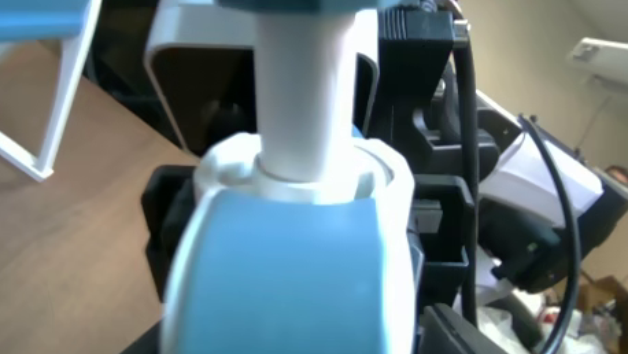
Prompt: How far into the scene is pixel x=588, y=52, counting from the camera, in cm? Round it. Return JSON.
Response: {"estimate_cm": 226}

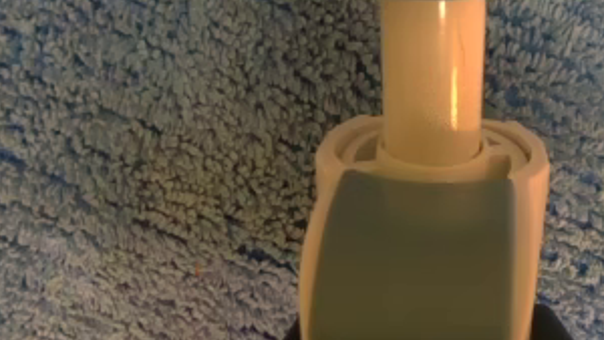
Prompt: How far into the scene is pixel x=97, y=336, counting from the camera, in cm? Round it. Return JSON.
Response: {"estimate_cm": 13}

